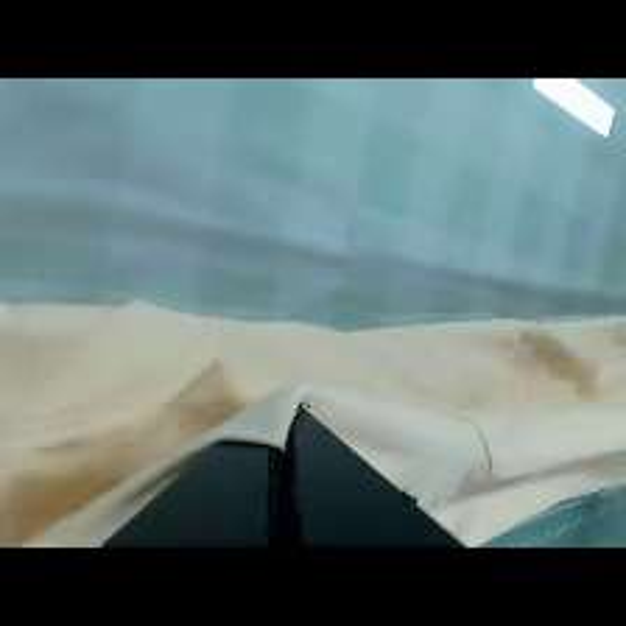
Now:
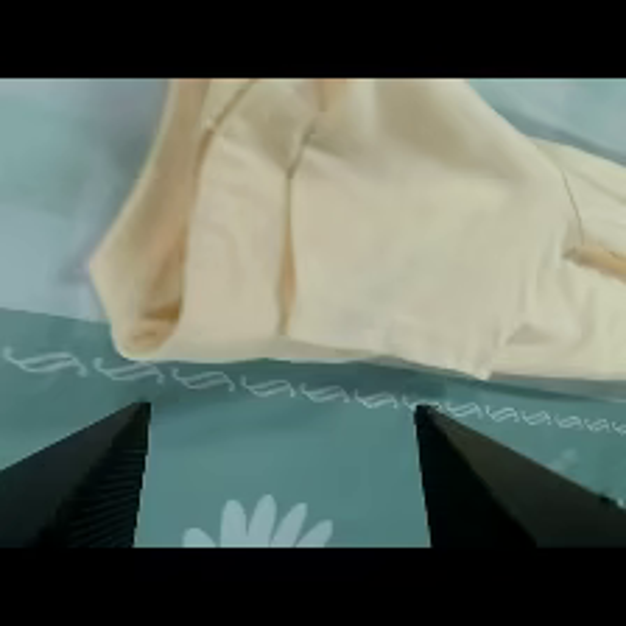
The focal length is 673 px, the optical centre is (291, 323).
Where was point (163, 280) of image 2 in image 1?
out of view
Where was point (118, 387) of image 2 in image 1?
out of view
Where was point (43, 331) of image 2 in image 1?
out of view
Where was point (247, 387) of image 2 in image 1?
out of view
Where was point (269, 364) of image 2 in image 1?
out of view
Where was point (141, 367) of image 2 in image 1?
out of view
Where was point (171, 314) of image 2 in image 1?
out of view
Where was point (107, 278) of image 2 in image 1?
out of view
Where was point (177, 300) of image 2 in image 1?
out of view
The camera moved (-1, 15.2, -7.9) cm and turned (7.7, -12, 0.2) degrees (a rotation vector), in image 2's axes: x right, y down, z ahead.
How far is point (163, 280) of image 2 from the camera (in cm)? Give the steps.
Match in image 1: out of view, so can't triangulate
Depth by eye: about 29.6 cm
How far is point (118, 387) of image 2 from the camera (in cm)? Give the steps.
Match in image 1: out of view, so can't triangulate
Depth by eye: about 28.7 cm
